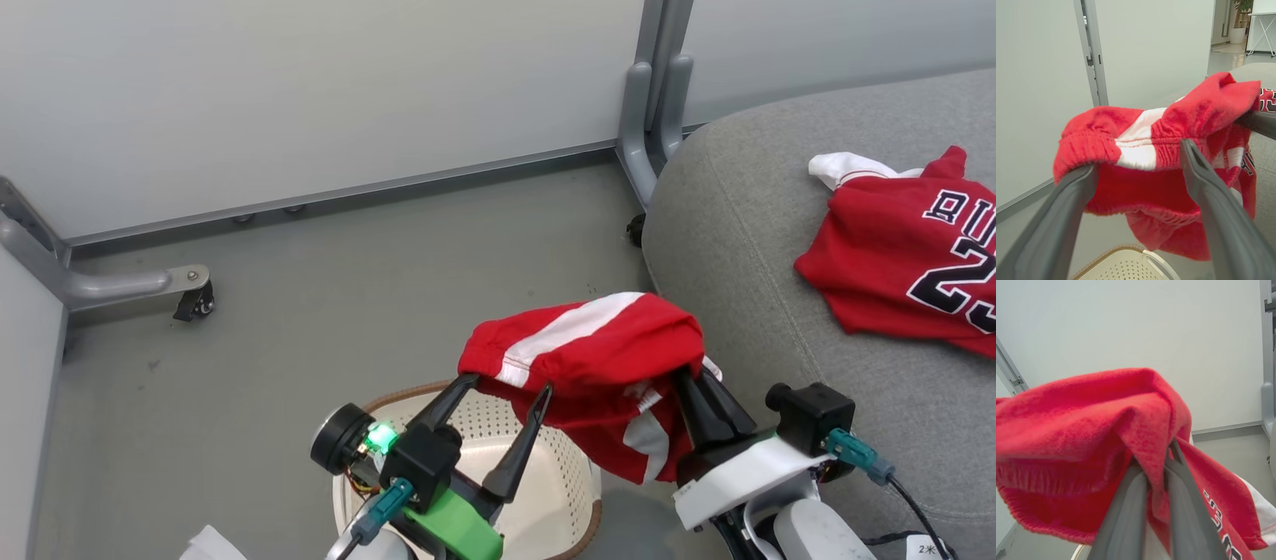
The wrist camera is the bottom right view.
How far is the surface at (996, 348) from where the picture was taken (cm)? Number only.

74.8

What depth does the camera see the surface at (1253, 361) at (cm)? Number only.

59.7

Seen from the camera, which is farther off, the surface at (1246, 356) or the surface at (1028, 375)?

surface at (1028, 375)

